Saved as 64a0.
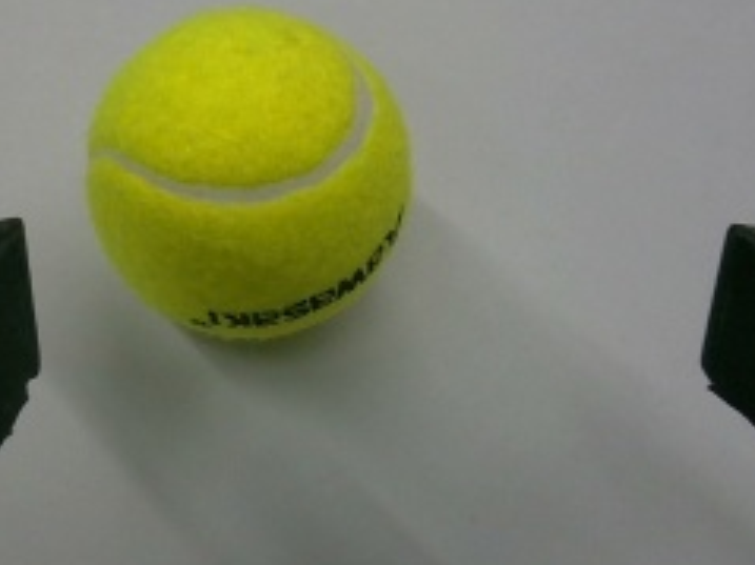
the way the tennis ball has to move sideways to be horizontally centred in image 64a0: right.
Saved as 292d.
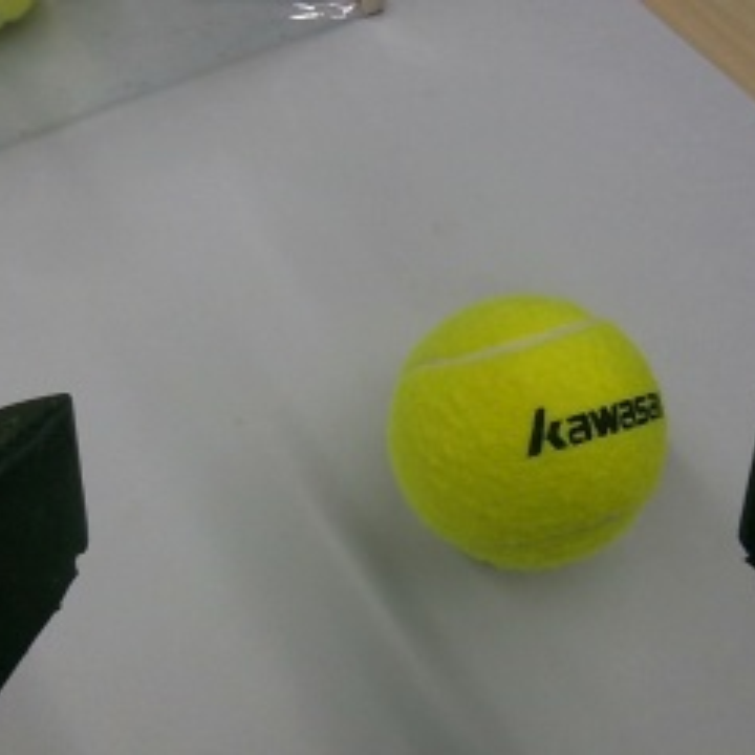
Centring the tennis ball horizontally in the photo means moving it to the left.
